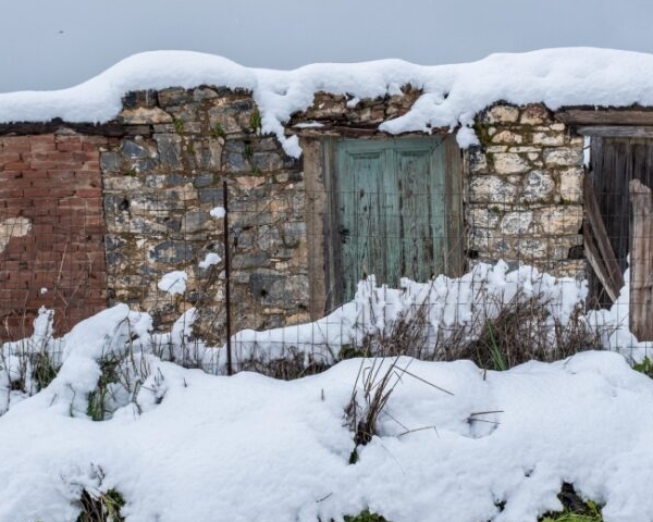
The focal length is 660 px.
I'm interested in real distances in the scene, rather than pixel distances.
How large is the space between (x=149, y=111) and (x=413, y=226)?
2.53 m

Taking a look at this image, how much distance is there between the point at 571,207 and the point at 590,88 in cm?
102

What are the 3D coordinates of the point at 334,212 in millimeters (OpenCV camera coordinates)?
(75, -438, 5934)

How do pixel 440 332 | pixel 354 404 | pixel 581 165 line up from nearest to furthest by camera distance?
pixel 354 404 < pixel 440 332 < pixel 581 165

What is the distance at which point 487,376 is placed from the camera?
3.35 m

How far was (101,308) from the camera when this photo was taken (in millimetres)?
5674

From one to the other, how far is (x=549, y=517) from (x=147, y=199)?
13.6ft

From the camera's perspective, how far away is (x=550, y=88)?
545cm

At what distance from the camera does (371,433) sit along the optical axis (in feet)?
9.93

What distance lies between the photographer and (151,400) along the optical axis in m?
3.32

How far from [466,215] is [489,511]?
10.7 ft

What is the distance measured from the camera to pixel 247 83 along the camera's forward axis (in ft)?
18.6

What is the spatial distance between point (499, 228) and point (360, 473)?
10.6 ft

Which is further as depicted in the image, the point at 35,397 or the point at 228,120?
the point at 228,120

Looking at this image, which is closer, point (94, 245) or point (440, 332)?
point (440, 332)

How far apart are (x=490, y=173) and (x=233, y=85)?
7.65 ft

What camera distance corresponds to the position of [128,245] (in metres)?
5.75

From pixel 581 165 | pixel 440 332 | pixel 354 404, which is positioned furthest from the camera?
pixel 581 165

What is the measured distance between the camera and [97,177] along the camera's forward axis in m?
5.70

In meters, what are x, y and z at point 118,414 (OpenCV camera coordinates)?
(-1.00, 0.74, 3.26)

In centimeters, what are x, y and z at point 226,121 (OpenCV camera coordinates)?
(-86, -121, 568)

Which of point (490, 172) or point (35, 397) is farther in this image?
point (490, 172)

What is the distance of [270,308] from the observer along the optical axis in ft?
18.9
